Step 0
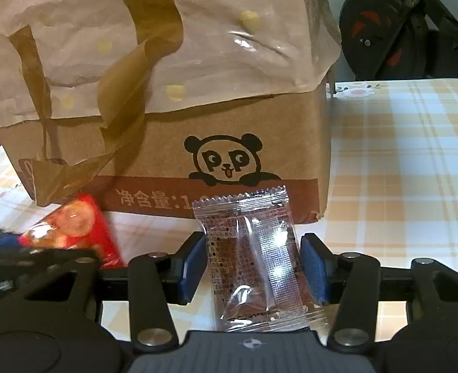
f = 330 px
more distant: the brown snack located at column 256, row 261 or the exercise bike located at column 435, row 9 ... the exercise bike
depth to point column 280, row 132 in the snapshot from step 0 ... 167 mm
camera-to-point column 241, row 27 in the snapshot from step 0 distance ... 139 mm
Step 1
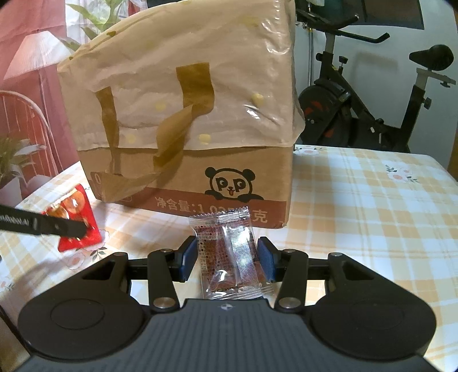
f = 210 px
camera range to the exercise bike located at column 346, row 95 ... 937 mm
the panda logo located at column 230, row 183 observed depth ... 193 mm
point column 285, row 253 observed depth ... 96 mm
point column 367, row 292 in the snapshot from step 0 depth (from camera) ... 73 mm
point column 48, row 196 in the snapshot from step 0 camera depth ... 185 mm
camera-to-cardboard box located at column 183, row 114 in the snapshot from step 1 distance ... 147 mm
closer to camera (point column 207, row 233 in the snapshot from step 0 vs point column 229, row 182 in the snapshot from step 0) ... point column 207, row 233 in the snapshot from step 0
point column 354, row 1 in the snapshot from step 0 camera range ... 1127 mm
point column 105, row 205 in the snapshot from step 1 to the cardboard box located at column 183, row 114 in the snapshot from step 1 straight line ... 218 mm
